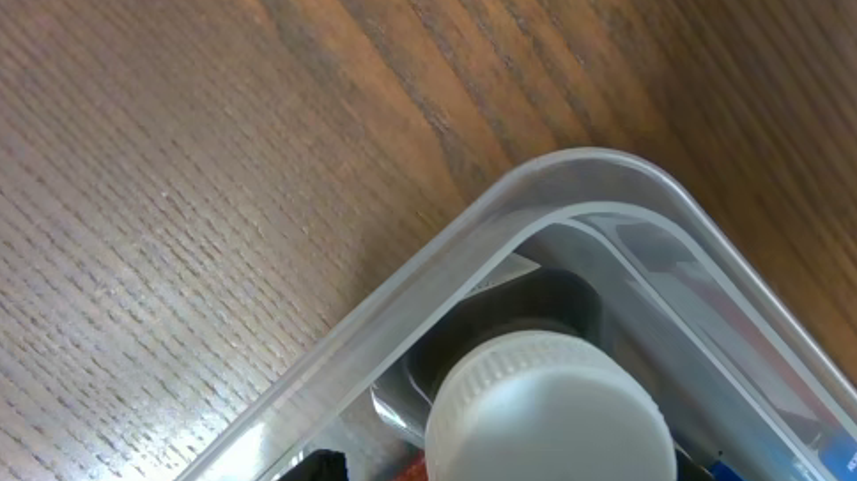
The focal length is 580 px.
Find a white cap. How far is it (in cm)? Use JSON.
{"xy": [551, 450], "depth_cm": 6.9}
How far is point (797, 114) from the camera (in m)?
0.186
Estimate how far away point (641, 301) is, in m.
0.186
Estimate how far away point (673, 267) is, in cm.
18.5
